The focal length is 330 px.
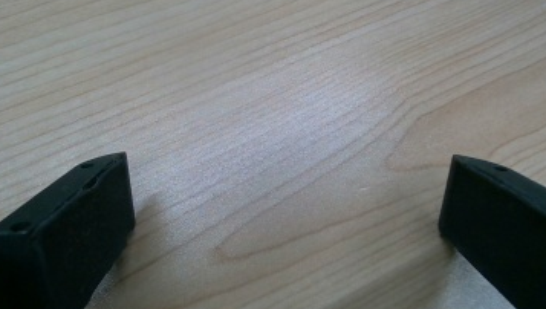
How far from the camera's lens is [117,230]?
7.6 cm

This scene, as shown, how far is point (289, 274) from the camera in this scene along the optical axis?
9.3 centimetres

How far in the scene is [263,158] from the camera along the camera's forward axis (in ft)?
0.351

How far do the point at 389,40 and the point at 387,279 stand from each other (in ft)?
0.293

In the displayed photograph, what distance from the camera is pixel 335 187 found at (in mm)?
104

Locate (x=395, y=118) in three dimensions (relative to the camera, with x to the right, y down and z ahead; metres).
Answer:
(0.042, -0.012, 0.116)

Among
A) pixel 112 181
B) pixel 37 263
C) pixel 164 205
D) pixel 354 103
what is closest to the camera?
pixel 37 263

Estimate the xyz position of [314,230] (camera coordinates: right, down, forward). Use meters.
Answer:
(0.012, 0.022, 0.098)

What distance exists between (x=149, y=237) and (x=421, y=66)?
113 millimetres

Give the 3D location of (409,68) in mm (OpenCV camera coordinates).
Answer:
(51, -32, 126)

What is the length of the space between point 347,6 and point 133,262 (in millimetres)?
126

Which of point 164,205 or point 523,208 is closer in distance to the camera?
point 523,208

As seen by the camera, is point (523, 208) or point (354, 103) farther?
point (354, 103)

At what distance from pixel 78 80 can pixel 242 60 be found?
60 millimetres

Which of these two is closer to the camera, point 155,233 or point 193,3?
point 155,233

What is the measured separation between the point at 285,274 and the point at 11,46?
13.2cm

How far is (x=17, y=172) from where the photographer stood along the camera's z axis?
0.326 ft

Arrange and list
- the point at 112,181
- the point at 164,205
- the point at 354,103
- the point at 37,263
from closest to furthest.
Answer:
the point at 37,263, the point at 112,181, the point at 164,205, the point at 354,103

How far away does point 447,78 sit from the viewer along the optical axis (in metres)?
0.125

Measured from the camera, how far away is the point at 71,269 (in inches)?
2.41

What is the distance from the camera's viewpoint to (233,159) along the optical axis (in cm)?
10.6

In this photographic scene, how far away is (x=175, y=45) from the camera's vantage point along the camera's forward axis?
0.125 metres

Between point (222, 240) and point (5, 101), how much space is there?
0.092 m
